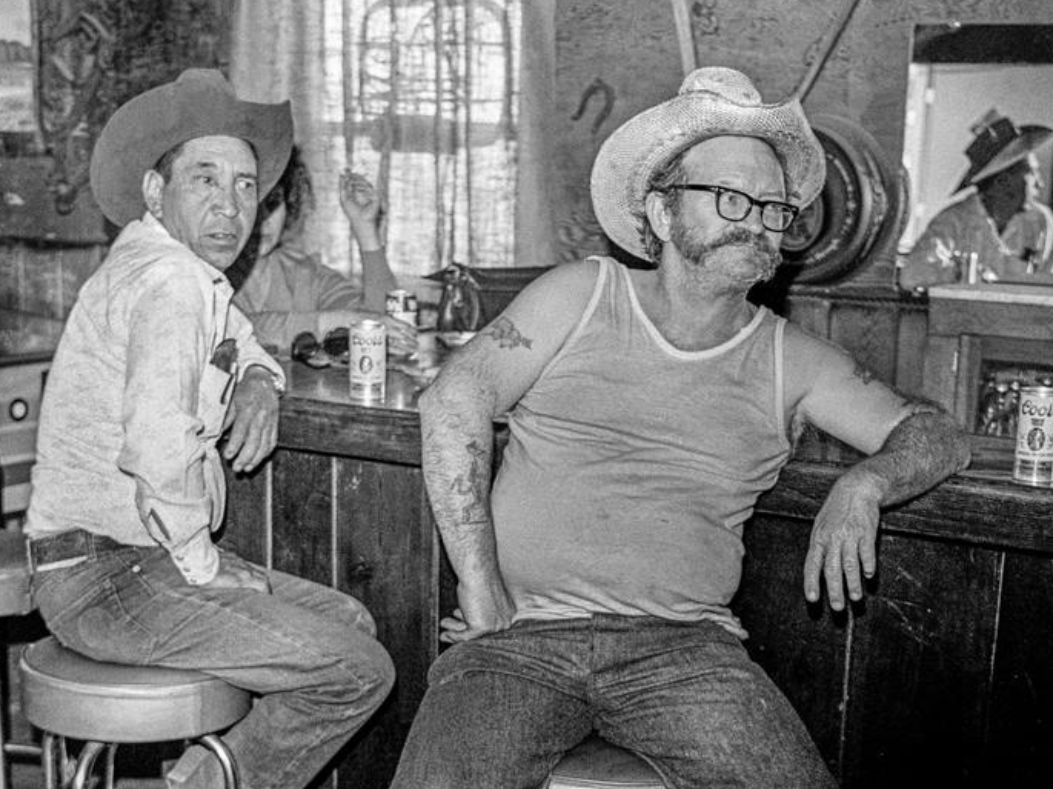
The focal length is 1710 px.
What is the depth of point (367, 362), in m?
3.477
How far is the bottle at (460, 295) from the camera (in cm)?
430.5
